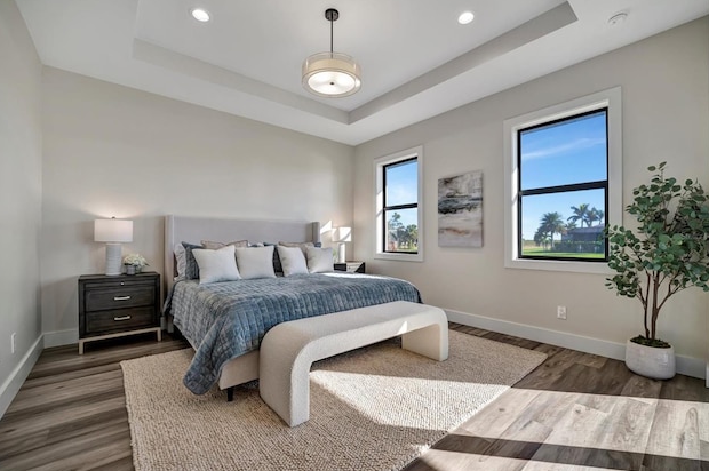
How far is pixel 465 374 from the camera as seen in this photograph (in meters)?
2.57

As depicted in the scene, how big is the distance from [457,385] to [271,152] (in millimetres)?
3874

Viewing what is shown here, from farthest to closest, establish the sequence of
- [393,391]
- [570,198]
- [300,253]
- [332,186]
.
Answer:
1. [332,186]
2. [300,253]
3. [570,198]
4. [393,391]

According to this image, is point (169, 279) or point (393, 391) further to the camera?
point (169, 279)

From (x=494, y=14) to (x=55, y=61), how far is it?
13.4 feet

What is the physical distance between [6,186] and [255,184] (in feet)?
8.64

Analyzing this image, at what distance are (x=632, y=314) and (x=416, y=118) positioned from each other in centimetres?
329

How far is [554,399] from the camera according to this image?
7.18 feet

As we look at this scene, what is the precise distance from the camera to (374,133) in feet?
16.8

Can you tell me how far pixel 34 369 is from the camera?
262 centimetres

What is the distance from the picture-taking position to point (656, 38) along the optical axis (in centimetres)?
270

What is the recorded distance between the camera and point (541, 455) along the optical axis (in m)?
1.63

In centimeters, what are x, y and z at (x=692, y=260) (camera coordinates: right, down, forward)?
(266, 19, 252)

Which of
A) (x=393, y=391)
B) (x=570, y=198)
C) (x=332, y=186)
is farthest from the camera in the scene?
(x=332, y=186)

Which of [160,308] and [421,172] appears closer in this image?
[160,308]

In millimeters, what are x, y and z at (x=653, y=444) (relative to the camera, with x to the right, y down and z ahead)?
(1606, 1120, 1718)

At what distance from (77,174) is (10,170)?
48.9 inches

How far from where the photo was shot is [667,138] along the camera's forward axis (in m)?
2.65

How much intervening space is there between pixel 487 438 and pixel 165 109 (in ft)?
14.8

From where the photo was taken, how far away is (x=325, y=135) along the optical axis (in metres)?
5.22

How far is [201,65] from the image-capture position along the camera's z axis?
11.3 ft

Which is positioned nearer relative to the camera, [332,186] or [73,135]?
[73,135]

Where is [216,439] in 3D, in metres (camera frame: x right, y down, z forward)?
(-0.74, 1.11, 1.74)
